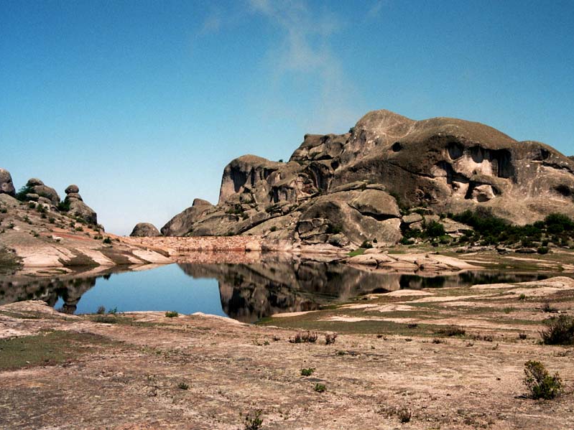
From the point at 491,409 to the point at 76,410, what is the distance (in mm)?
11308

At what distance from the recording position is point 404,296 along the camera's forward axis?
44.5 m

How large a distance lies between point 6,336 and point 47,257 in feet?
180

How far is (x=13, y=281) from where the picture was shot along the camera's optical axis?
180 feet

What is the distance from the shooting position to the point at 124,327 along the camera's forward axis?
26.5 m

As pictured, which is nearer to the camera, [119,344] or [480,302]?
[119,344]

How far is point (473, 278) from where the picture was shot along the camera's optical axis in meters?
62.4

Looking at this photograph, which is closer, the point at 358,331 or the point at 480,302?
the point at 358,331

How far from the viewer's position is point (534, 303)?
1343 inches

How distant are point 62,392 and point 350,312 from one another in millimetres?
26644

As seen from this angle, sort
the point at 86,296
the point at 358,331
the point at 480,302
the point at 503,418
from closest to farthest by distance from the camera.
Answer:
the point at 503,418, the point at 358,331, the point at 480,302, the point at 86,296

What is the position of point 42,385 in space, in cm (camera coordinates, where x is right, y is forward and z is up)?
(-776, 1449, -543)

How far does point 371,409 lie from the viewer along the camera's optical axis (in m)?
12.5

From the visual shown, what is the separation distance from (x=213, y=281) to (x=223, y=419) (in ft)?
193

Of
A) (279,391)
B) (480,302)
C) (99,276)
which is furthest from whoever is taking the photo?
(99,276)

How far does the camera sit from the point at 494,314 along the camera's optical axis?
3089 cm

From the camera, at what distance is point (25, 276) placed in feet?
196

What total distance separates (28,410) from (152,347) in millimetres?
8772

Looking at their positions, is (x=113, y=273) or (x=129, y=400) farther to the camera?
(x=113, y=273)

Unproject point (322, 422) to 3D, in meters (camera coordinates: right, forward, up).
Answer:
(0.93, 11.62, -5.37)

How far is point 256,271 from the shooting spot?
79.9 meters

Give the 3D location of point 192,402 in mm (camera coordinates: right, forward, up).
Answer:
(-2724, 13149, -5446)

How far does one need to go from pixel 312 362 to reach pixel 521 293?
28483mm
